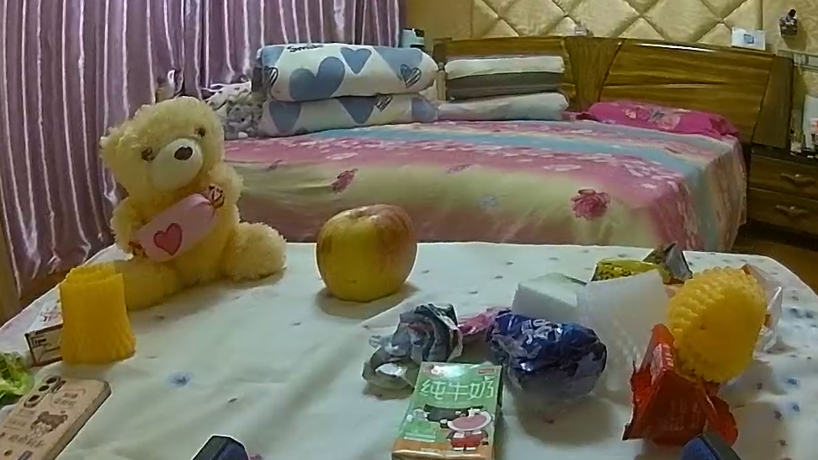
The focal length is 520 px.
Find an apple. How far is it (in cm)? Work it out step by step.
Location: (368, 253)
Opposite edges: (316, 262), (417, 246)
Span in the image = √((417 − 316)² + (262 − 246)²) = 102 px
Real span ≈ 9.3 cm
Distance = focal length × real span / span in the image = 520 × 9.3 / 102 = 47.4 cm
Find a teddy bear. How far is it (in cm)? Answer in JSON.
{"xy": [178, 198], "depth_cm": 46.2}
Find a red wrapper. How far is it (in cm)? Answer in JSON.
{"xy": [671, 404], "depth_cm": 25.1}
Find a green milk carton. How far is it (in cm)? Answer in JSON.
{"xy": [452, 430], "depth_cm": 25.6}
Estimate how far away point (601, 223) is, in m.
0.841
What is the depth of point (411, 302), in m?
0.454
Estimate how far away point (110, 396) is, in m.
0.312
